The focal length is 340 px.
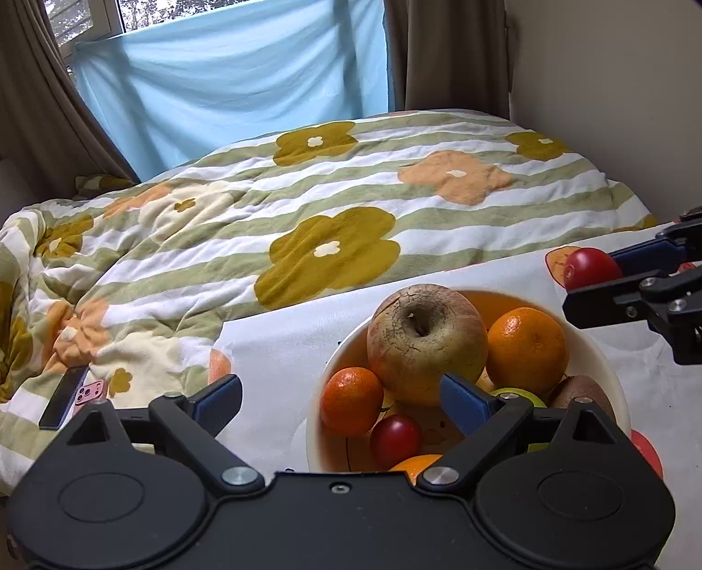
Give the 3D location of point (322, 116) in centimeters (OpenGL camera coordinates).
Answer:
(-12.0, 73.8, -135.9)

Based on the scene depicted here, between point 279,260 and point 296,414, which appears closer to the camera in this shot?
point 296,414

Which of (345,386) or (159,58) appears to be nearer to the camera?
(345,386)

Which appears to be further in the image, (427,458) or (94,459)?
(427,458)

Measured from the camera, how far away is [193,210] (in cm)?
79.6

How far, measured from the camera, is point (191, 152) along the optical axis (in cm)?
128.2

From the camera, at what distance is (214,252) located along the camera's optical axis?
0.68 metres

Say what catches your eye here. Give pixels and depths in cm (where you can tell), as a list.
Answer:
- large russet apple (426, 344): 17.2 cm
- dark phone (65, 402): 43.0 cm
- tangerine (352, 400): 17.1 cm
- pink phone (89, 393)
- small red fruit (395, 433): 16.7 cm
- striped flower quilt (327, 203): 74.2 cm

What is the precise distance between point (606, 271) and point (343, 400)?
5.80 inches

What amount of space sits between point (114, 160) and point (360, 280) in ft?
4.23

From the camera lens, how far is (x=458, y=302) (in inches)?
7.28

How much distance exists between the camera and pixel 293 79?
1219 millimetres

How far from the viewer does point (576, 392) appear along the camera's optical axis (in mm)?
162

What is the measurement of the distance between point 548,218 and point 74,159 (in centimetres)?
171.0

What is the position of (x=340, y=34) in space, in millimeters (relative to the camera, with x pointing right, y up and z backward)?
(-36, 1048, -1142)

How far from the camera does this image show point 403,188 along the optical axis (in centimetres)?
75.5

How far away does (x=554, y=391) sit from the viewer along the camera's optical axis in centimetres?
17.5

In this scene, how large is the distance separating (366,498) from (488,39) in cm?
160.6
